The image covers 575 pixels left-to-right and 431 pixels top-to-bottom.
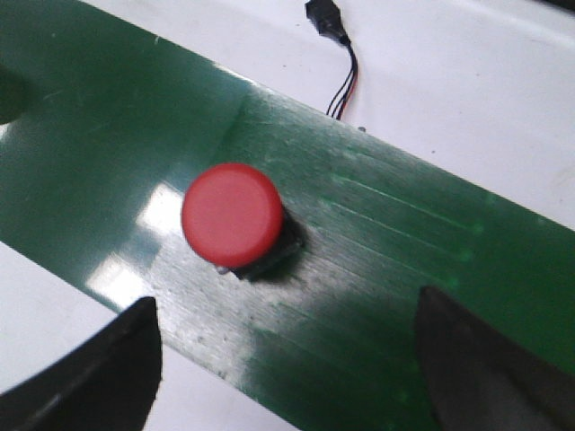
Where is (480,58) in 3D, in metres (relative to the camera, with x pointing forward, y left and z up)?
(0.307, -0.131, 0.102)

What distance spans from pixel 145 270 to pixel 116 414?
148 mm

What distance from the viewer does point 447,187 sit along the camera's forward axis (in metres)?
0.22

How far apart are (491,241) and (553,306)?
40 mm

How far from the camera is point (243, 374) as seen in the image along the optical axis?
0.22 meters

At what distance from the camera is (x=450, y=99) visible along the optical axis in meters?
0.30

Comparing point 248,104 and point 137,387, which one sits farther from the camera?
point 248,104

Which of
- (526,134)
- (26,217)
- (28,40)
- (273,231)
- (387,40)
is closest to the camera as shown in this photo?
(273,231)

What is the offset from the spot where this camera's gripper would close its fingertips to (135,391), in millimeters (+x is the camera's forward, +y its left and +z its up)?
(-22, 34, -8)

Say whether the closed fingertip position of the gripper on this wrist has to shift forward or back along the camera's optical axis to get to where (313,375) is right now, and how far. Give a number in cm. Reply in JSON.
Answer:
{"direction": "forward", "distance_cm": 9.4}

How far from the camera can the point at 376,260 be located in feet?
0.72

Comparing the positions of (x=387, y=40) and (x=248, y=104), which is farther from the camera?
(x=387, y=40)

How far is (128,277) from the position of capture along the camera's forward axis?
0.23 meters

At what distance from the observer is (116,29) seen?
25.9 cm

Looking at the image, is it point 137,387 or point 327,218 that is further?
point 327,218

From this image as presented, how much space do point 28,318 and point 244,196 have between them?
22.7 centimetres

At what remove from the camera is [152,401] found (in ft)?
0.35

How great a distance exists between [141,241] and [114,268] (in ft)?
0.06

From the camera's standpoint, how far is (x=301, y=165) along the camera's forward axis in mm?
234

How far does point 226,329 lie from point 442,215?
12.2 cm

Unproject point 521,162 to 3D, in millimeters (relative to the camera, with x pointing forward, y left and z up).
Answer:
(288, -150, 28)

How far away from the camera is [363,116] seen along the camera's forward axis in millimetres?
305

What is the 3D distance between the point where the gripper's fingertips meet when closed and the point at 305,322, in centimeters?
10.4

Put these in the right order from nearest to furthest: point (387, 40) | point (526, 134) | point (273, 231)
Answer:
point (273, 231) < point (526, 134) < point (387, 40)

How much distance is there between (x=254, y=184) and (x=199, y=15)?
236 mm

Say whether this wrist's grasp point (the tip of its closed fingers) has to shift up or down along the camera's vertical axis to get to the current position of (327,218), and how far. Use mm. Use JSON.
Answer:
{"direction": "up", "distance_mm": 25}

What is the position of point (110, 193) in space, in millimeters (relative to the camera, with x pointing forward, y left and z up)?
(239, 97, 7)
